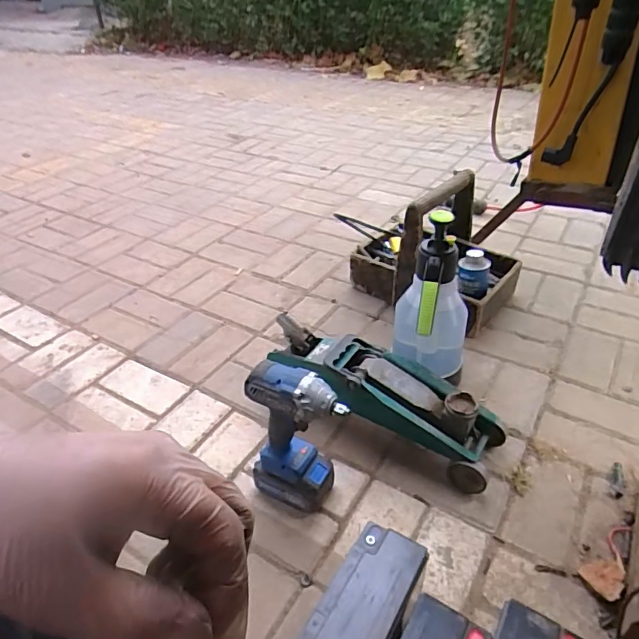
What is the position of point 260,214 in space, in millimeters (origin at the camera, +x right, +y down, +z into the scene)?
(-192, -341, 1576)

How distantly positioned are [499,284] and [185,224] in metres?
0.991

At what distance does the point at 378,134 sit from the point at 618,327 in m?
1.579

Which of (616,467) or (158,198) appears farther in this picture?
(158,198)

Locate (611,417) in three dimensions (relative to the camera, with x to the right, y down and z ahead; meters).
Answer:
(0.530, 0.178, 0.883)

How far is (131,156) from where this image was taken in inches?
79.50

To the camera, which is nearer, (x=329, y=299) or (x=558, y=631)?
(x=558, y=631)

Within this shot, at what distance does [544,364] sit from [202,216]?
1.125 metres

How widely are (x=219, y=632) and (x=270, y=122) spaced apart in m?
2.443

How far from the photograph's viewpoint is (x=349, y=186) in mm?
1838

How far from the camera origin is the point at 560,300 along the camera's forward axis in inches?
46.58

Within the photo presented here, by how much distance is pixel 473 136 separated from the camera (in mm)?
2313

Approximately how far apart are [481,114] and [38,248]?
86.72 inches

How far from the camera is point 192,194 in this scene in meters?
1.712

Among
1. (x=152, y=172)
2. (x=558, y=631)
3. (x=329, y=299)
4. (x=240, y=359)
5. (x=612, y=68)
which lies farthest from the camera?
(x=152, y=172)

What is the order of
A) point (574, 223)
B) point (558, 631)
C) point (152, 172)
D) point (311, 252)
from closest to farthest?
1. point (558, 631)
2. point (311, 252)
3. point (574, 223)
4. point (152, 172)

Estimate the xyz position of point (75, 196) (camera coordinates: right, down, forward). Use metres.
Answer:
(-0.879, -0.444, 1.763)

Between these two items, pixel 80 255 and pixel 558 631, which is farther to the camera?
pixel 80 255

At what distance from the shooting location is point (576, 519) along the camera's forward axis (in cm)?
73.2

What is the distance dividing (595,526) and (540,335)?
1.508ft

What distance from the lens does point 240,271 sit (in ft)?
4.226

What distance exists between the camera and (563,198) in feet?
2.698

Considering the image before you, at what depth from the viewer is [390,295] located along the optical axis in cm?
116.4
